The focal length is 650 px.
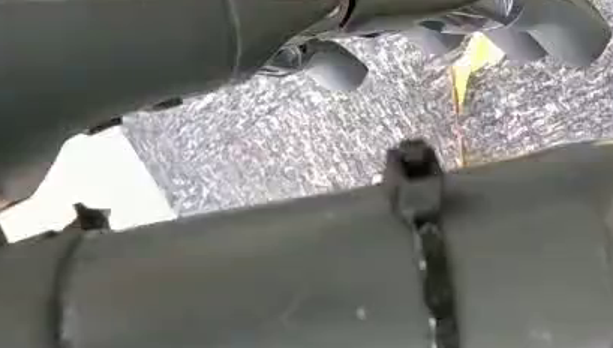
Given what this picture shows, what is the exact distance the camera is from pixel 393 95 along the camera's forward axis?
79.1 cm

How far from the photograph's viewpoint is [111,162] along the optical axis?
1205 mm

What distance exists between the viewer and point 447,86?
2.418 ft

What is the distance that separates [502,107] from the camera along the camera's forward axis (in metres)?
0.700

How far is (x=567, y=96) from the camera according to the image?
0.646 metres

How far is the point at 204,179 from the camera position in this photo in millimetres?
1073

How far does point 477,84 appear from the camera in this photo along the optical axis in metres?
0.711

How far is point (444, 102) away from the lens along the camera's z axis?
74.6 cm

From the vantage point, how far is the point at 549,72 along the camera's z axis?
2.137ft
